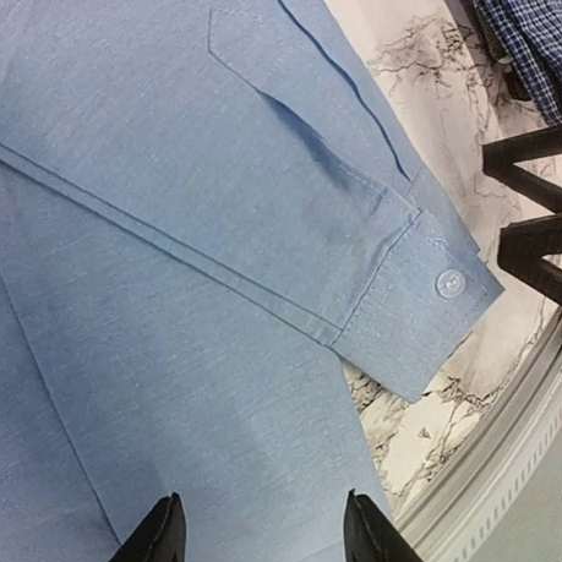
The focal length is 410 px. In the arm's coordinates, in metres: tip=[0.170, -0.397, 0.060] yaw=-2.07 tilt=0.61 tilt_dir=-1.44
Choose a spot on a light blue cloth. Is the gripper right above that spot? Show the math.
Light blue cloth: at (146, 207)
Going straight down, the gripper lands at: (205, 456)
Error right in the picture ≈ -0.014 m
Error up in the picture ≈ 0.079 m
Picture right, in the arm's axes = (cos(yaw), sin(yaw)) = (cos(-2.07), sin(-2.07)) = (-0.479, -0.878)
Picture up, in the arm's axes = (-sin(yaw), cos(yaw)) = (0.878, -0.479)
Move = error right × picture right + error up × picture up = -0.014 × (-0.479, -0.878) + 0.079 × (0.878, -0.479) = (0.076, -0.026) m
Goal = tip + move = (0.170, -0.397) + (0.076, -0.026) = (0.246, -0.423) m
Length of the move = √(0.076² + (-0.026)²) = 0.080 m
Lined up (within 0.02 m)? 0.080 ≥ 0.02, so no
